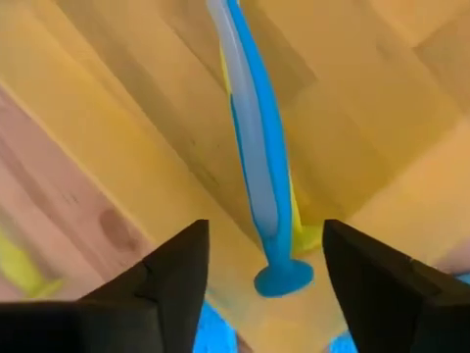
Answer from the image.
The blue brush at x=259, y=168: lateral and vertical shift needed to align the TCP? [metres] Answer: 0.003 to the left; 0.013 up
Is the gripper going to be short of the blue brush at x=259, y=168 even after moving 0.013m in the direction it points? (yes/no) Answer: yes
